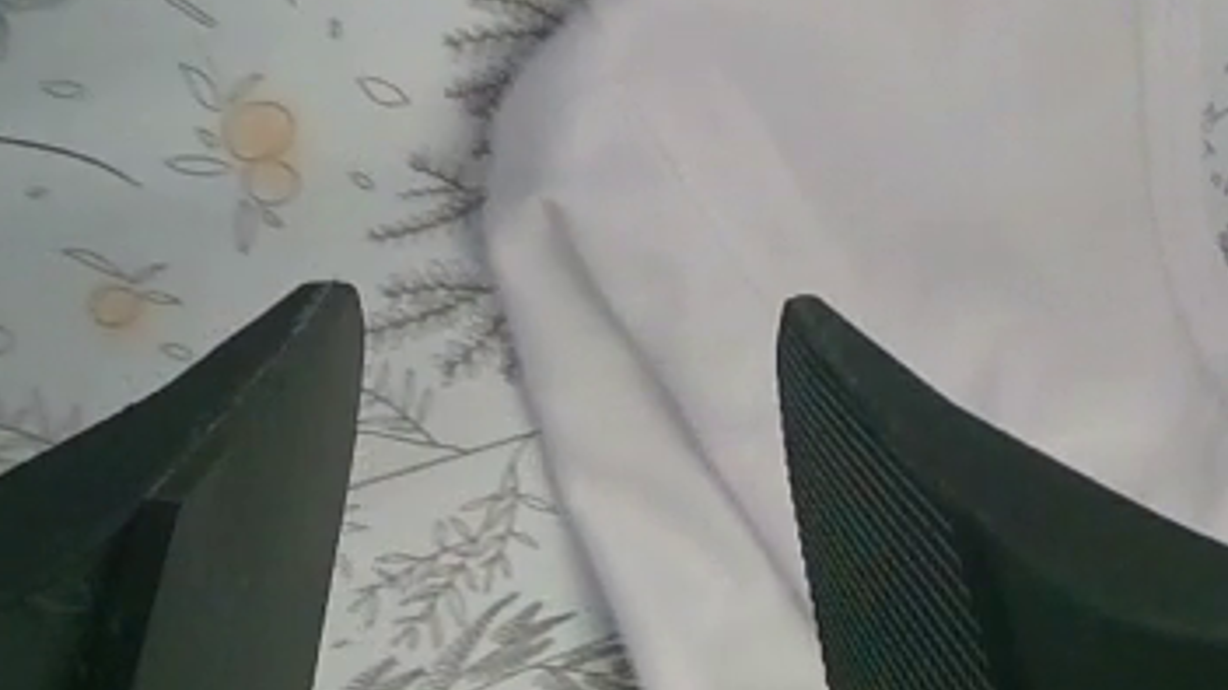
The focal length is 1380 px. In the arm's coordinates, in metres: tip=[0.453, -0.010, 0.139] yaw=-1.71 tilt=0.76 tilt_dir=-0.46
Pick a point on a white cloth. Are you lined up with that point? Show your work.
White cloth: at (914, 106)
Where the gripper would land if it went straight down: (388, 144)
Error right in the image ≈ 0.112 m
Error up in the image ≈ 0.004 m
Image right, in the arm's axes = (cos(yaw), sin(yaw)) = (cos(-1.71), sin(-1.71)) = (-0.139, -0.990)
Image up, in the arm's axes = (-sin(yaw), cos(yaw)) = (0.990, -0.139)
Move = error right × image right + error up × image up = 0.112 × (-0.139, -0.990) + 0.004 × (0.990, -0.139) = (-0.012, -0.111) m
New position = tip + move = (0.453, -0.010) + (-0.012, -0.111) = (0.441, -0.121) m
Length of the move = √((-0.012)² + (-0.111)²) = 0.112 m
Lined up (within 0.02 m)? 0.112 ≥ 0.02, so no
